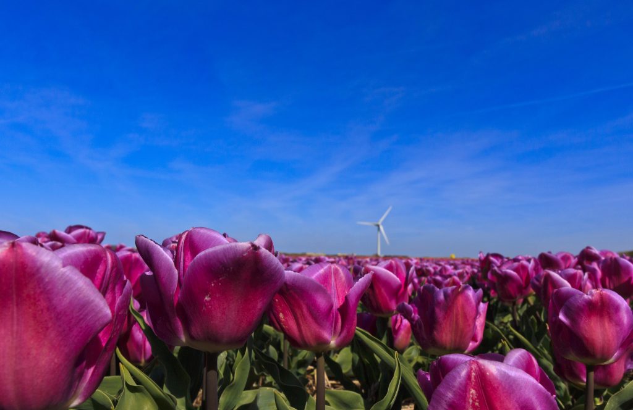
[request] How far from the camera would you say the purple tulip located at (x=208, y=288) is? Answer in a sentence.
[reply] Looking through the camera, the purple tulip located at (x=208, y=288) is about 12.2 inches away.
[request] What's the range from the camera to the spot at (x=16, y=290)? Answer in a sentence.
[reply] Relative to the camera, the spot at (x=16, y=290) sits at a depth of 10.5 inches.
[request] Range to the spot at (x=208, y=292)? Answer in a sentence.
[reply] In camera coordinates, the spot at (x=208, y=292) has a depth of 12.2 inches.
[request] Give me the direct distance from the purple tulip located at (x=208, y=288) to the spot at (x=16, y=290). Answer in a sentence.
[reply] Taking depth into account, the purple tulip located at (x=208, y=288) and the spot at (x=16, y=290) are 3.3 inches apart.
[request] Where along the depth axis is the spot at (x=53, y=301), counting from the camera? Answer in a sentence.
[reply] From the lens, the spot at (x=53, y=301) is about 10.6 inches away.
